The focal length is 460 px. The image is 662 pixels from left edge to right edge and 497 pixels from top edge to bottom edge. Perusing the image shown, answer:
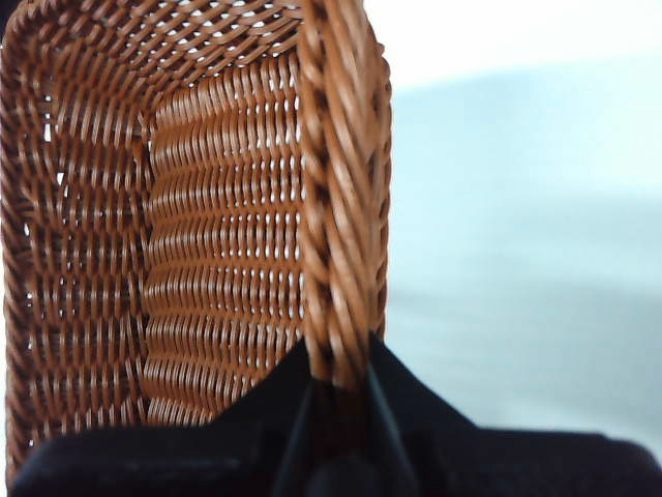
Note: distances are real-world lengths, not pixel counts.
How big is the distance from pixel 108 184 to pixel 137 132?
0.110ft

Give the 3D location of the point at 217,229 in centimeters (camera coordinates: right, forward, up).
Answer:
(-5.8, 22.1, 0.8)

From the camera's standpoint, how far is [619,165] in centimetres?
26.6

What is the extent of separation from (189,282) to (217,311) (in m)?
0.026

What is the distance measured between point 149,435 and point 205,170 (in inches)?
7.40

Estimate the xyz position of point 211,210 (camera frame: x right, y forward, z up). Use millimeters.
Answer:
(-62, 226, 18)

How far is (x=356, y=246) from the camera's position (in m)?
0.105

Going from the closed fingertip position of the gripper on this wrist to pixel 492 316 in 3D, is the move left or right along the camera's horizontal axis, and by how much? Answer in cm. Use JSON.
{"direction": "right", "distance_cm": 9.1}

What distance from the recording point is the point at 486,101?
1.043ft

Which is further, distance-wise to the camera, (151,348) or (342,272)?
(151,348)

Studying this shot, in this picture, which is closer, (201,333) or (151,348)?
(201,333)

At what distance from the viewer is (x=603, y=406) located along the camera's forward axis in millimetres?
237

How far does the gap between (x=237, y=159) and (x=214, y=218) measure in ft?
0.102

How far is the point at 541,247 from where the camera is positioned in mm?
273

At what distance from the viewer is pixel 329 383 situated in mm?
104

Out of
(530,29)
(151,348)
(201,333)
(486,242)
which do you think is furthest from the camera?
(530,29)

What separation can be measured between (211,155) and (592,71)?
236mm

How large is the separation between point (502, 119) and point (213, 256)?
0.208 m

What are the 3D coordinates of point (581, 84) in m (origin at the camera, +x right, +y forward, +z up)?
(0.150, 0.291, 0.101)

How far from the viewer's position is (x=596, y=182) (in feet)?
0.885

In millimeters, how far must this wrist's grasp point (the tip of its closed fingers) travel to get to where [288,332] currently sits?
62

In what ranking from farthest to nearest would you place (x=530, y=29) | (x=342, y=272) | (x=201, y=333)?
(x=530, y=29) → (x=201, y=333) → (x=342, y=272)

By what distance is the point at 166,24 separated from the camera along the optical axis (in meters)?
0.207

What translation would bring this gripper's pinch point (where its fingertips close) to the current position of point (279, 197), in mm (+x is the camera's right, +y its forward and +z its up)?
(-26, 67, 47)

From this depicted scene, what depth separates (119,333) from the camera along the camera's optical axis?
0.813 feet

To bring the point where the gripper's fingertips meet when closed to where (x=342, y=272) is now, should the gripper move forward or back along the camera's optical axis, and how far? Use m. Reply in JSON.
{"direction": "back", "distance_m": 0.030}

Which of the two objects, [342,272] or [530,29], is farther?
[530,29]
